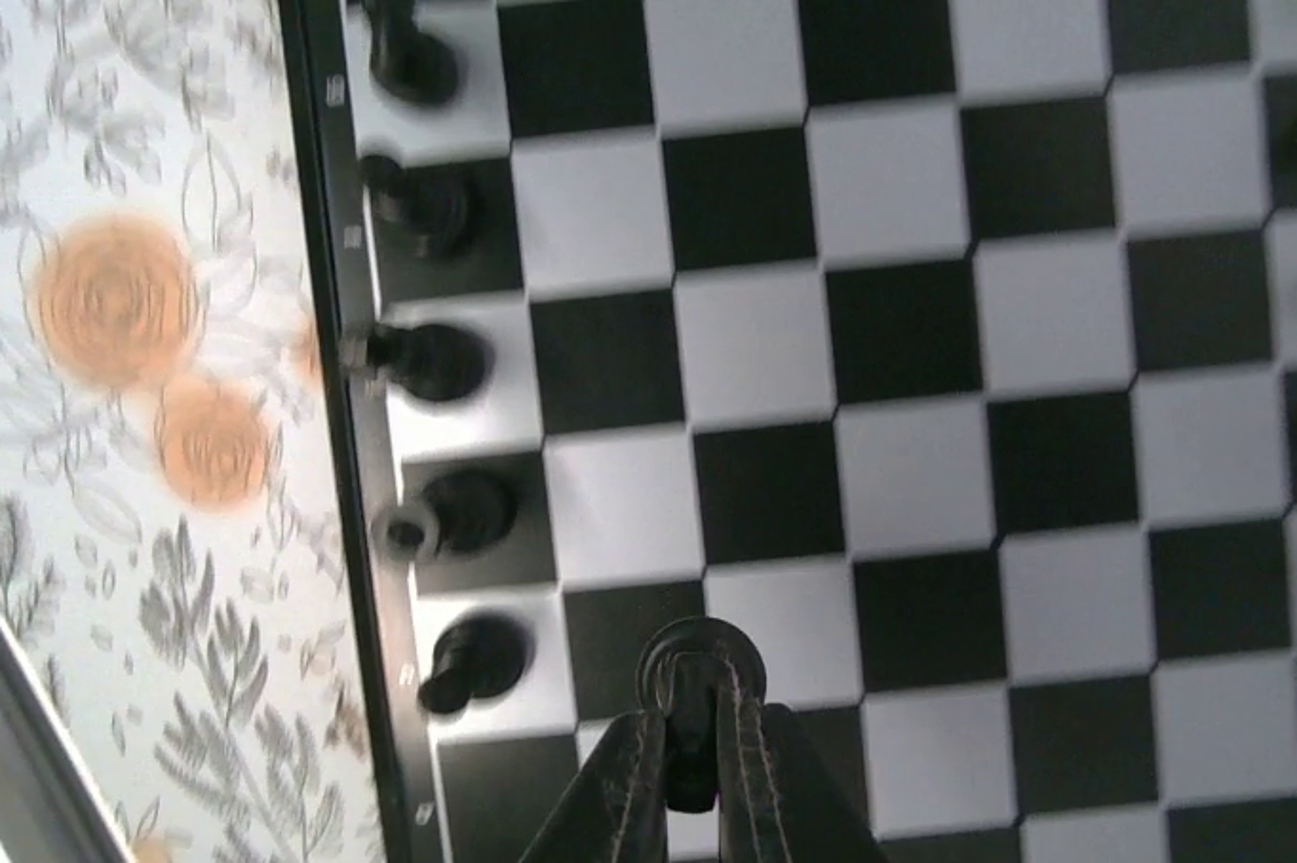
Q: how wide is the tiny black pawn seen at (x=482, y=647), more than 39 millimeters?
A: No
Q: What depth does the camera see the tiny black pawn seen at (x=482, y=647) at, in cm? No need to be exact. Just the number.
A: 17
